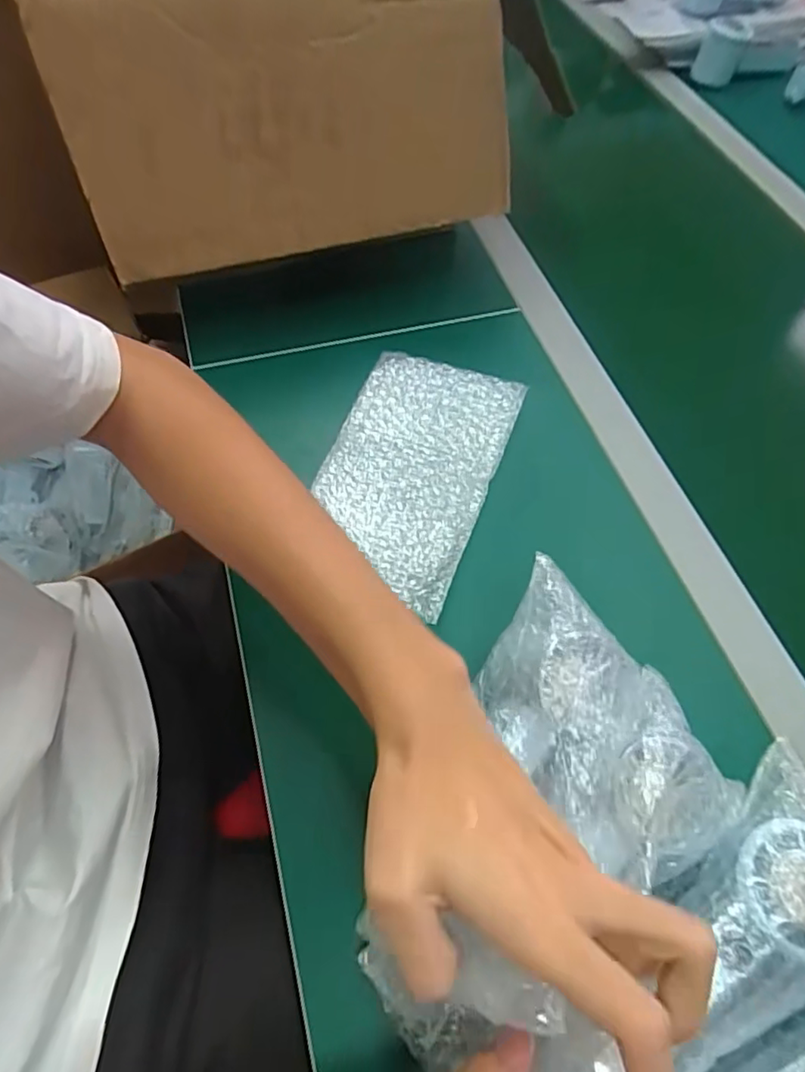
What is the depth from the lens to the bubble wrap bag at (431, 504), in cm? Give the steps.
Opposite edges: (517, 382), (422, 621)
Real span across the line of sight ≈ 19.1 cm
Span in the image = √((517 − 422)² + (621 − 382)²) = 257 px
Focal length ≈ 590 px
Distance = focal length × real span / span in the image = 590 × 19.1 / 257 = 43.8 cm
